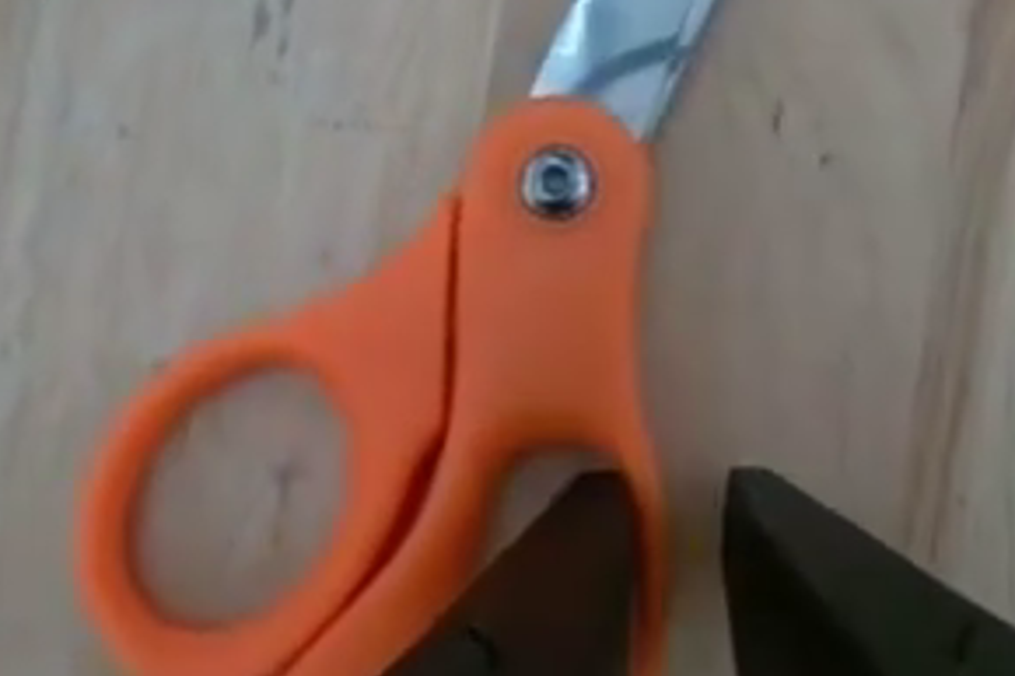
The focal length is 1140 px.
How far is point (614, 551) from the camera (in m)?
0.087
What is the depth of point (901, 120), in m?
0.107
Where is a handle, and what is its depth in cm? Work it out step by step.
Location: (358, 338)
Edges: (105, 637), (449, 292)
Apparent size = √((449 − 105)² + (637 − 292)²) = 487 px
True size ≈ 4.4 cm
Distance from the camera = focal length × true size / apparent size = 1140 × 4.4 / 487 = 10.3 cm
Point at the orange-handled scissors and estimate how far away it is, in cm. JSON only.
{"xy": [467, 352], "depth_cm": 10.2}
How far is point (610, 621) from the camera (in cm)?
7.7
